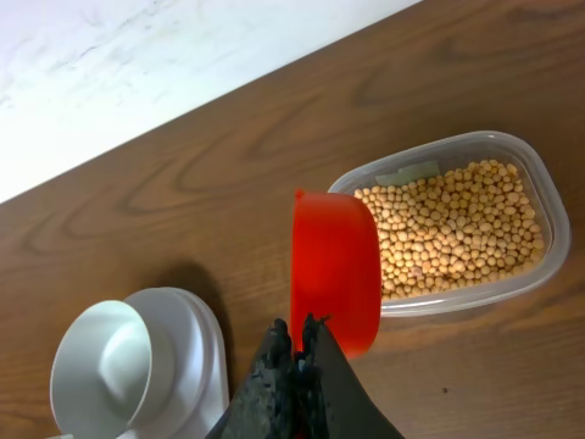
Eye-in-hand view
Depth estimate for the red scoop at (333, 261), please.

roughly 10.9 cm

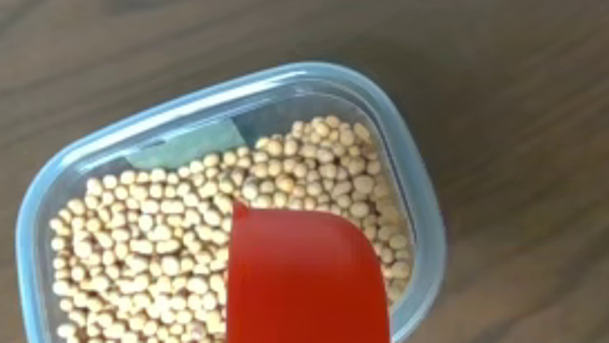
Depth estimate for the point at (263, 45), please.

roughly 38.1 cm

